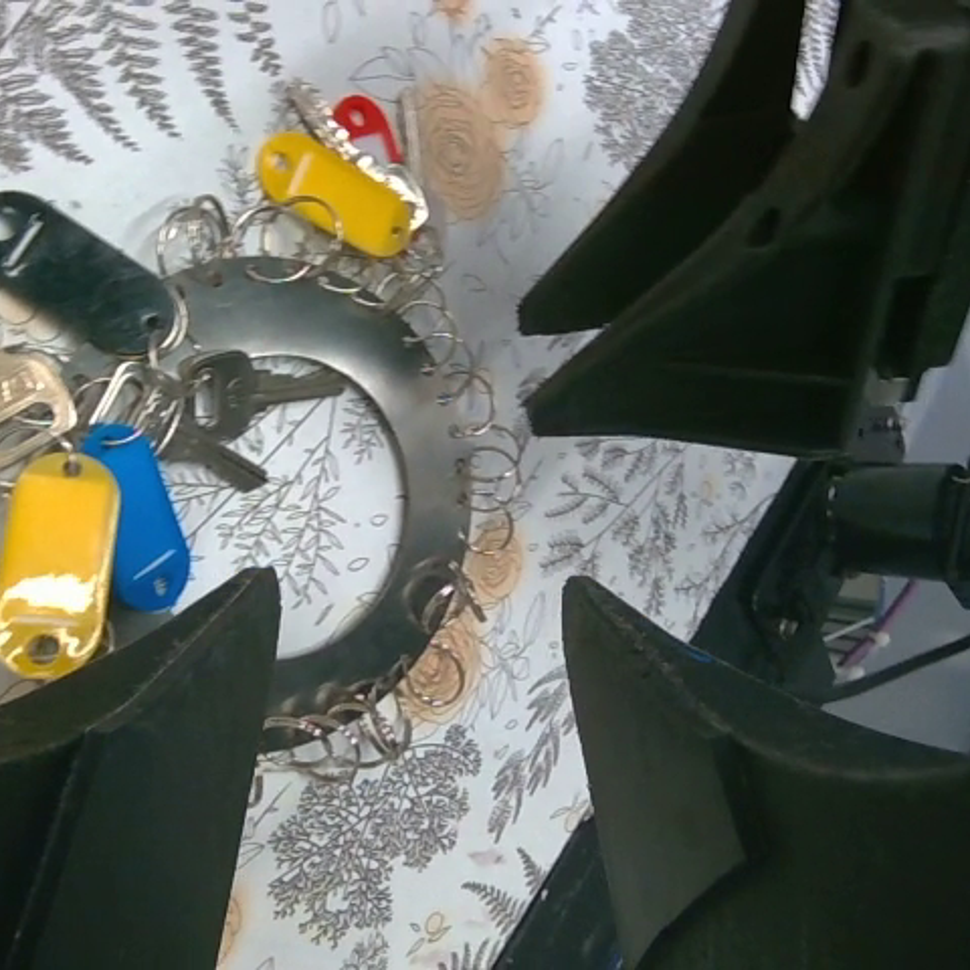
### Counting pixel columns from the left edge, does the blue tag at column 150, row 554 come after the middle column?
no

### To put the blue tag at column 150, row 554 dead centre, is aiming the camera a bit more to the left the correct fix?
yes

